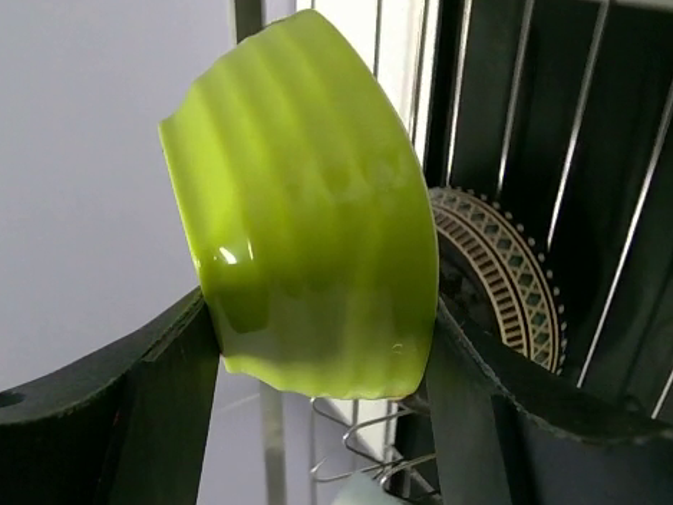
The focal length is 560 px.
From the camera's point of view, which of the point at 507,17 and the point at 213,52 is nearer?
the point at 507,17

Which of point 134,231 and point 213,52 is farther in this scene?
point 134,231

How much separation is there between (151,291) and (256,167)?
0.43 m

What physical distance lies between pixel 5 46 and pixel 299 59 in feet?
1.03

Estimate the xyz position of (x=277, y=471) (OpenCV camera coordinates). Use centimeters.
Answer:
(-3.7, 13.8, 35.8)

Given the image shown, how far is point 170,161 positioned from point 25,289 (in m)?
0.38

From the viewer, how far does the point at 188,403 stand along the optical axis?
11.3 cm

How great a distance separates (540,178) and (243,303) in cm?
18.7

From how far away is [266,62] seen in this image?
0.425 ft

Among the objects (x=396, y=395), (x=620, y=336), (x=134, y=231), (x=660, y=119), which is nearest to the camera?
(x=396, y=395)

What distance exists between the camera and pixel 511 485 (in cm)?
7.3

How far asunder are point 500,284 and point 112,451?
0.17m

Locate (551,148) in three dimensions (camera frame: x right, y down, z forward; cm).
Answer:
(9.8, -4.7, 25.0)

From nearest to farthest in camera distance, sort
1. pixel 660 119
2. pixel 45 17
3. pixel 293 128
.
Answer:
1. pixel 293 128
2. pixel 660 119
3. pixel 45 17

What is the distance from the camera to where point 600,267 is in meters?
0.25

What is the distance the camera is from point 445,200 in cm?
24.5

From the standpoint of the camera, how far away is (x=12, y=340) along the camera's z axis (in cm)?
46.2

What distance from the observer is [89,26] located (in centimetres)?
37.5

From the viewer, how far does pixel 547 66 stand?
9.34 inches

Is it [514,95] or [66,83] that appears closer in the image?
[514,95]

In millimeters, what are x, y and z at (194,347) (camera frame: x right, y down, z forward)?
(-29, 19, 116)

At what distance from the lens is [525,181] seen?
26.8 cm
